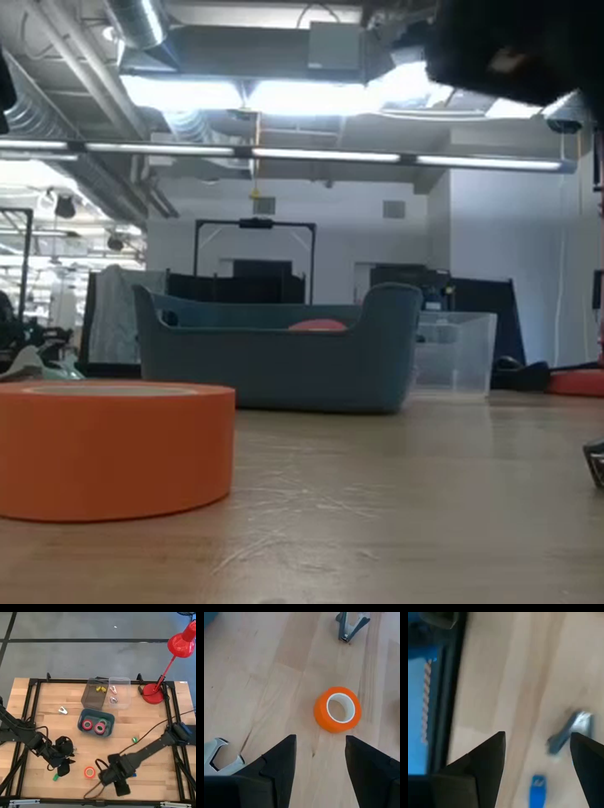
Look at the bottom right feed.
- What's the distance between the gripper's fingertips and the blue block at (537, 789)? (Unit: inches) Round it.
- 4in, roughly.
